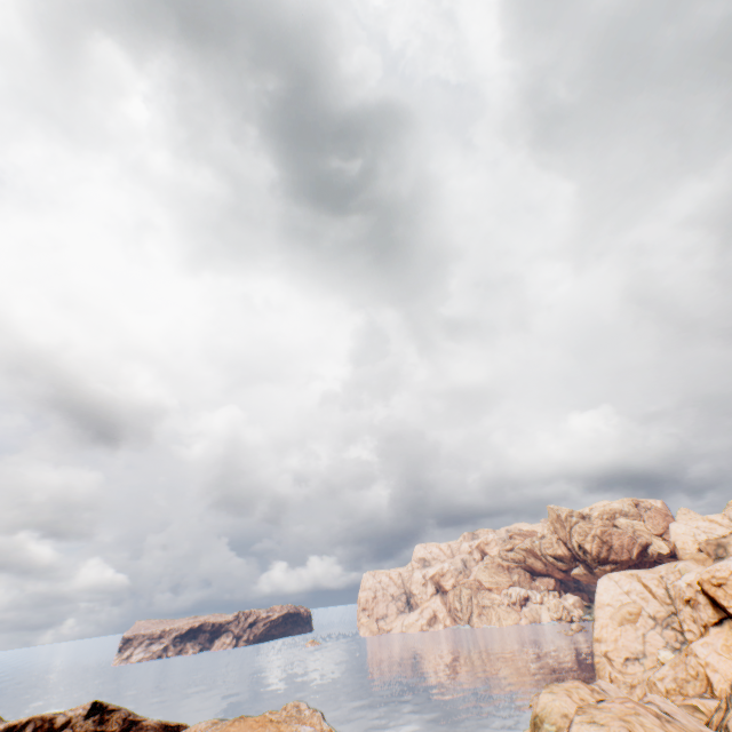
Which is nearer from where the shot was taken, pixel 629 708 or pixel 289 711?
pixel 629 708

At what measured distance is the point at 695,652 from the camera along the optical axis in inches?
2282

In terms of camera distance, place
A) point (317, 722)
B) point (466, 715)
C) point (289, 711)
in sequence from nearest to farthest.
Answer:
point (317, 722) < point (289, 711) < point (466, 715)

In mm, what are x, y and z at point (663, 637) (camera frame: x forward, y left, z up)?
(69875, -56883, -51860)

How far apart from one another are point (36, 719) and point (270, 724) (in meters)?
49.5

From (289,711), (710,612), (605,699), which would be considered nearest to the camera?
(605,699)

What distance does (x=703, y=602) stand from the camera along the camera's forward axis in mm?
62125

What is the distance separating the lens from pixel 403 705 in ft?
252

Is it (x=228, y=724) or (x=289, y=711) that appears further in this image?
(x=289, y=711)

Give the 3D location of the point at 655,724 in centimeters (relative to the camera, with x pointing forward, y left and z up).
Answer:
(2558, -2026, -2506)

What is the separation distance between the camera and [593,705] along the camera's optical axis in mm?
28250

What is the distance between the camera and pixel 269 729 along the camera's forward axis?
1465 inches

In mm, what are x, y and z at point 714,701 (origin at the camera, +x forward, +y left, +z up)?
(39969, -38033, -36659)

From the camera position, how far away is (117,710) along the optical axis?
6606cm

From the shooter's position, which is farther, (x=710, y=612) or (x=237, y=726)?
(x=710, y=612)

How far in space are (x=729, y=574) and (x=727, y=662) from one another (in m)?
12.5

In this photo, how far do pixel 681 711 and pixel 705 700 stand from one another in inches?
660

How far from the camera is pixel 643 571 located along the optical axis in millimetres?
78000

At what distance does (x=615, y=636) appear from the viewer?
247 feet

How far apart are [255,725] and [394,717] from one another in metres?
48.2

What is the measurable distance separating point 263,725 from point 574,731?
98.7 feet

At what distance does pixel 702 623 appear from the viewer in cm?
6075

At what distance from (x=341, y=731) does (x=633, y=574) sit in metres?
67.3
